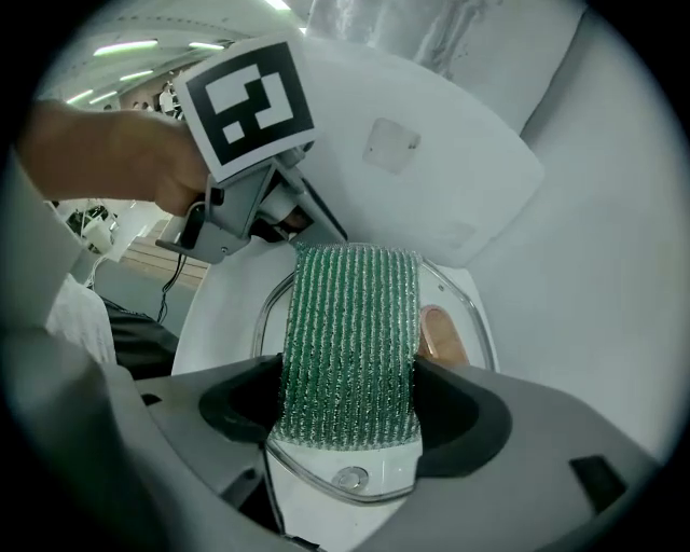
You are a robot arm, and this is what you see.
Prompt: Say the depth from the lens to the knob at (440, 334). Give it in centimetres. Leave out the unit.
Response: 11.0

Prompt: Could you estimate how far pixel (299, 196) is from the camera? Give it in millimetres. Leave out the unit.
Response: 96

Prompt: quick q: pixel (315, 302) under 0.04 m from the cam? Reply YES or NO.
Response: NO

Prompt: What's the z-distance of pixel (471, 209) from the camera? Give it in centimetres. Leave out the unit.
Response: 21.1

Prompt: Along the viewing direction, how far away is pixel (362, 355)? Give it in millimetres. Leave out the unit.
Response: 75

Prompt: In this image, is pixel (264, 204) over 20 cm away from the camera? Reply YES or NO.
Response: NO

